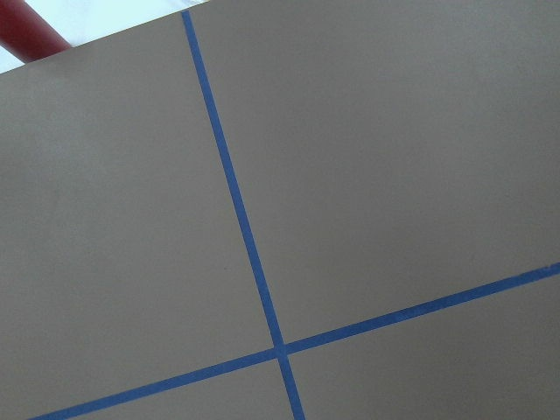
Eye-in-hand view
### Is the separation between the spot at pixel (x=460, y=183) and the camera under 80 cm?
yes

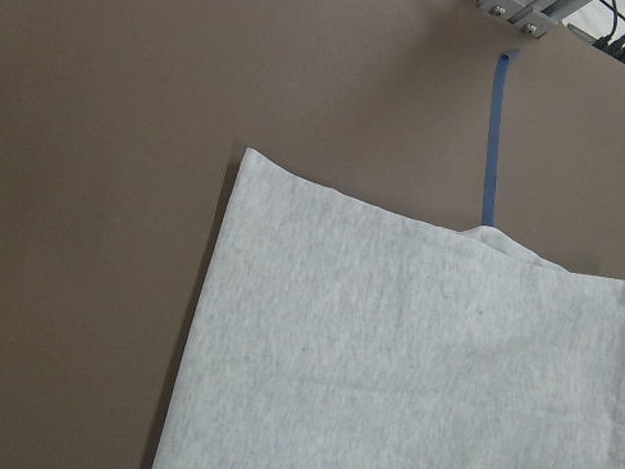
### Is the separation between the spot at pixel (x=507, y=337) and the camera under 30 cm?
no

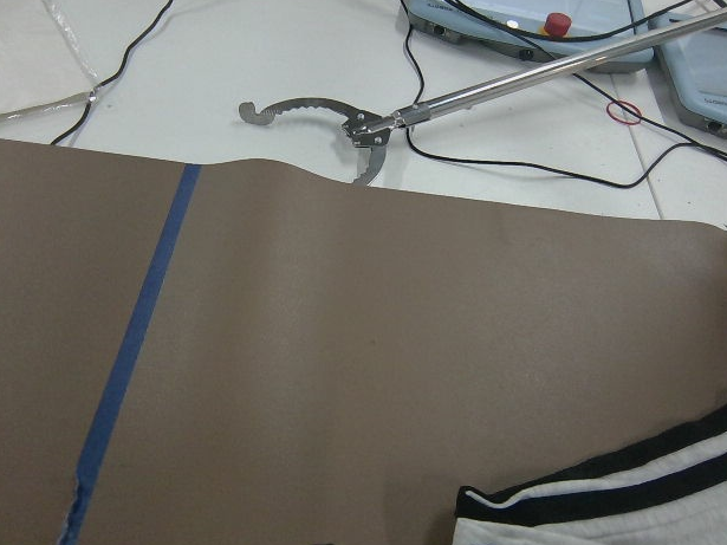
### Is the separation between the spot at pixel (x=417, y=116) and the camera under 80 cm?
yes

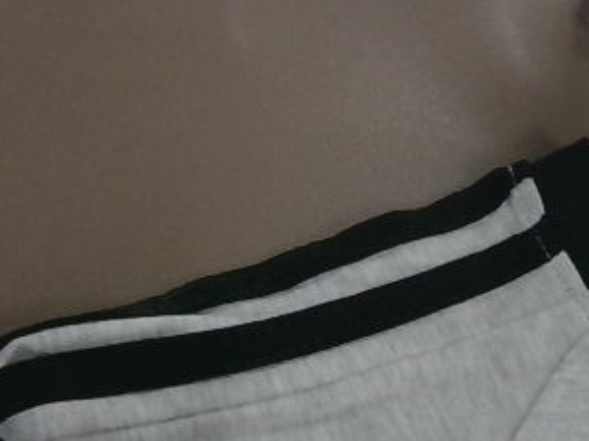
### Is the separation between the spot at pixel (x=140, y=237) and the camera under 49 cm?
yes

